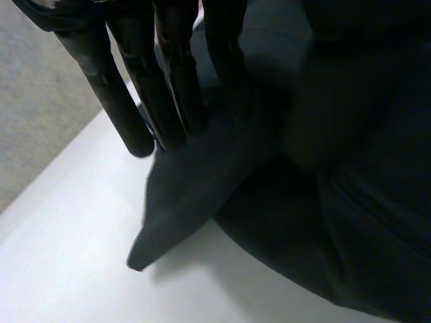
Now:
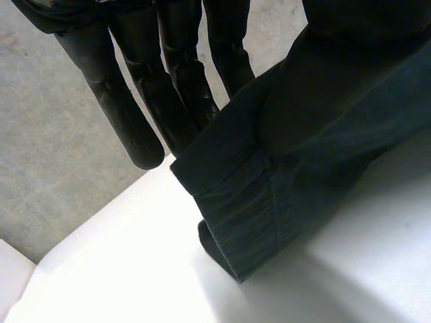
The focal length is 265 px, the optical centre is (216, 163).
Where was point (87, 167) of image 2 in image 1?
[17, 117]
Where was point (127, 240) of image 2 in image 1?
[93, 188]
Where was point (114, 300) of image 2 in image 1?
[96, 254]
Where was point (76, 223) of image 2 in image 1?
[18, 186]
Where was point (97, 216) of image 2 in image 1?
[45, 174]
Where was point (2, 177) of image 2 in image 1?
out of view
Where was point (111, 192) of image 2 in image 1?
[56, 144]
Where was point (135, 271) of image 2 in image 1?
[114, 218]
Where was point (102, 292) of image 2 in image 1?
[76, 250]
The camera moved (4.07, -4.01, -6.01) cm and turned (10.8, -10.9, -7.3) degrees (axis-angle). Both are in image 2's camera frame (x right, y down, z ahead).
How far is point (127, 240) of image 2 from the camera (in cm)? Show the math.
In image 1: (93, 188)
Lens distortion: small
Without the rotation = (93, 188) rotated by (-10.8, 10.9, 7.3) degrees = (142, 224)
Parallax in y = 224 - 240 = -16 px
Pixels from centre = 224 - 163 = 61 px
Depth = (focal length · move down - pixels from centre · move ahead) / parallax = (265 · (-4.01) - 61 · (-6.01)) / (-16) = (-1062.65 - (-366.61)) / (-16) = -696.04 / (-16) = 43.5 cm
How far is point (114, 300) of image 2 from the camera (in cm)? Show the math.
In image 1: (96, 254)
Lens distortion: small
Without the rotation = (96, 254) rotated by (-10.8, 10.9, 7.3) degrees = (132, 292)
Parallax in x = 132 - 114 = 18 px
Pixels from centre = 132 - 216 = -84 px
Depth = (focal length · move right - pixels from centre · move ahead) / parallax = (265 · 4.07 - (-84) · (-6.01)) / 18 = (1078.55 - 504.84) / 18 = 573.71 / 18 = 31.9 cm
